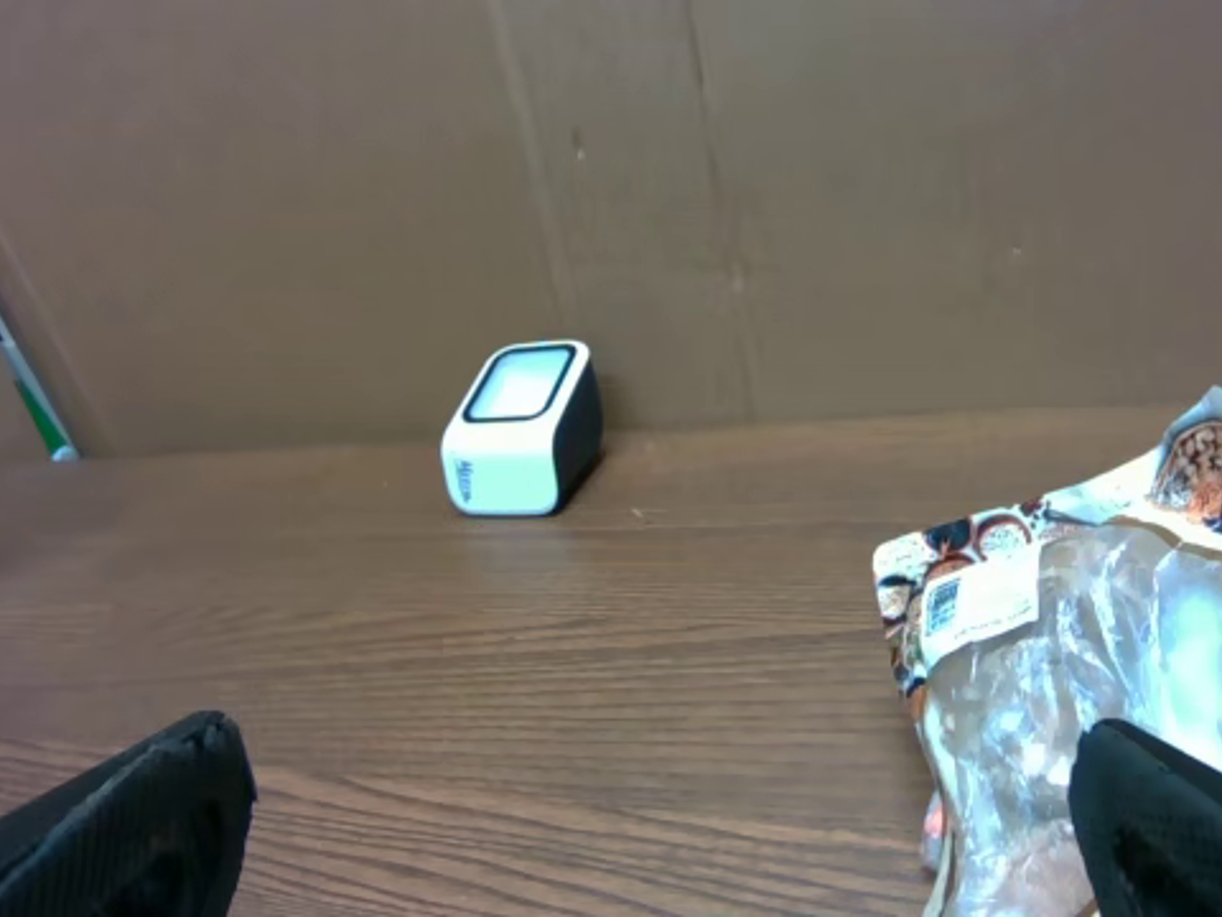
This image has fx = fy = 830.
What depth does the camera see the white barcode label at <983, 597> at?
approx. 26.7 centimeters
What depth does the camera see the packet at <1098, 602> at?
approx. 23.7 centimeters
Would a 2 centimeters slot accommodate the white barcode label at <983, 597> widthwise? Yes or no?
no
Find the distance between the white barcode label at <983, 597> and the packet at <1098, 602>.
approx. 3.7 centimeters
